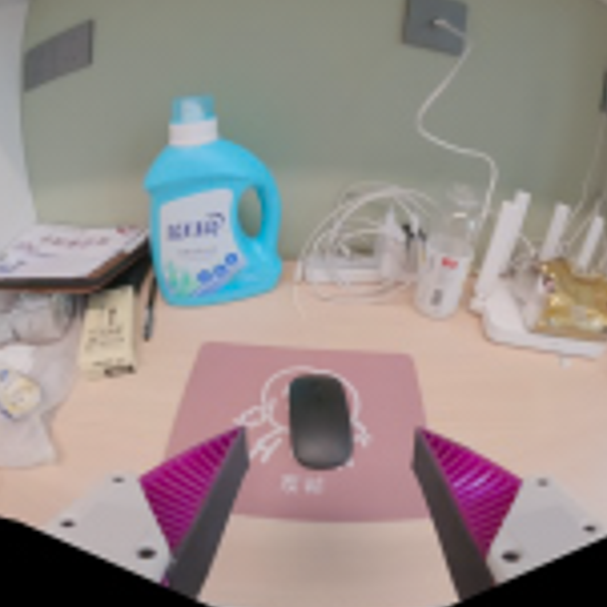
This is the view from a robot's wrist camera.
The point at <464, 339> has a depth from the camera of 44.3 centimetres.
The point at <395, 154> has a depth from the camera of 47.3 centimetres.
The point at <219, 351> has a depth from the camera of 41.9 centimetres.
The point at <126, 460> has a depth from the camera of 29.5 centimetres.
